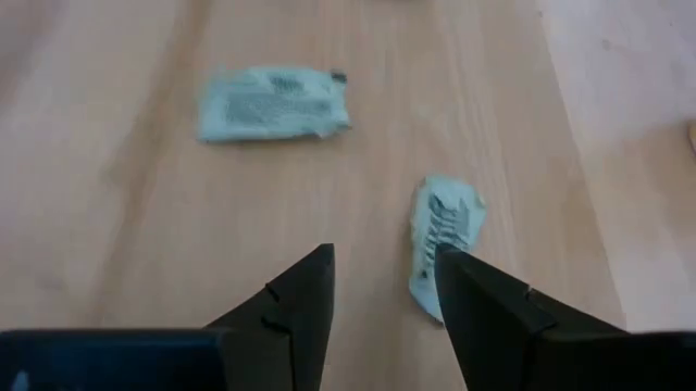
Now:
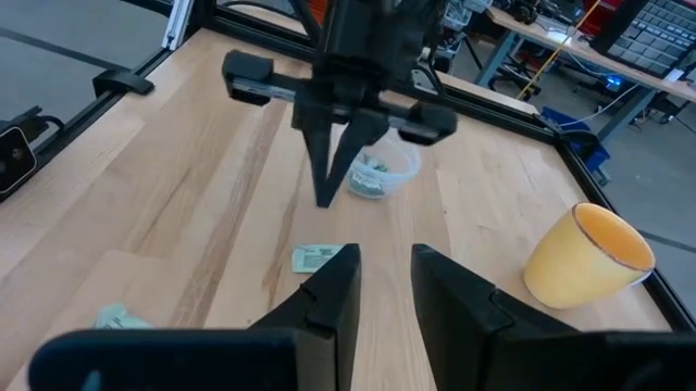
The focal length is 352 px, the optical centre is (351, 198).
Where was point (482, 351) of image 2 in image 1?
on the gripper
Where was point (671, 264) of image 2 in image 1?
out of view
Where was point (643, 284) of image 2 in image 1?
out of view
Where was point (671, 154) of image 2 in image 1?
out of view
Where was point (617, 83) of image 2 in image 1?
out of view
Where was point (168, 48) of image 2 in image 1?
out of view
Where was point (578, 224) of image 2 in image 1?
out of view
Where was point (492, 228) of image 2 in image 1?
[623, 48]
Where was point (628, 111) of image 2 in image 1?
out of view
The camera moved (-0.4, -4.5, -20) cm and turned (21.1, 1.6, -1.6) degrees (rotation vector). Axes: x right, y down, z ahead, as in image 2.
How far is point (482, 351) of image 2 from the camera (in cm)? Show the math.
Match in image 1: it moves with the camera, so can't triangulate
Depth by eye ≈ 6.0 cm
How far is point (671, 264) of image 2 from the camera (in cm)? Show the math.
Match in image 1: out of view, so can't triangulate
Depth by eye ≈ 237.1 cm
